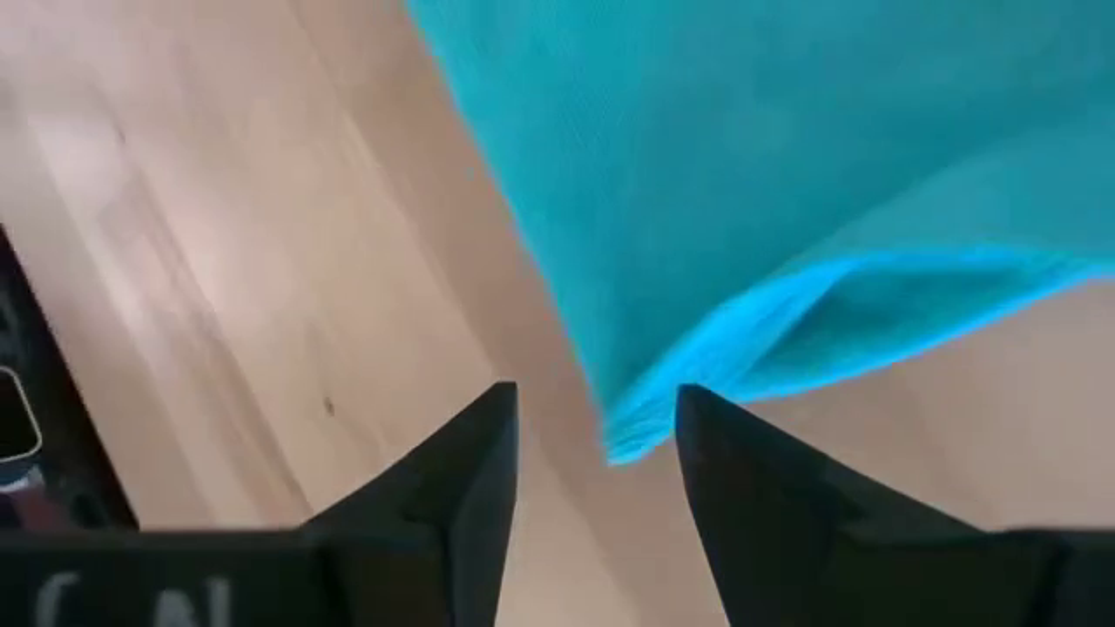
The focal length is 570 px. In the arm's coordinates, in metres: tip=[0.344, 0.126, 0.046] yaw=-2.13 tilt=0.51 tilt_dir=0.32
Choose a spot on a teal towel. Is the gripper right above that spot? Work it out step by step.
Teal towel: at (807, 173)
Spot straight below the gripper: (648, 385)
Gap right in the image ≈ 0.035 m
Gap up in the image ≈ 0.051 m
Image right, in the arm's axes = (cos(yaw), sin(yaw)) = (cos(-2.13), sin(-2.13)) = (-0.531, -0.848)
Image up, in the arm's axes = (-sin(yaw), cos(yaw)) = (0.848, -0.531)
Move = gap right * image right + gap up * image up = 0.035 * (-0.531, -0.848) + 0.051 * (0.848, -0.531) = (0.025, -0.057) m
Goal = tip + move = (0.344, 0.126) + (0.025, -0.057) = (0.369, 0.069) m
Length of the move = sqrt(0.025^2 + (-0.057)^2) = 0.062 m
Lined up (within 0.02 m)? 0.062 >= 0.02, so no
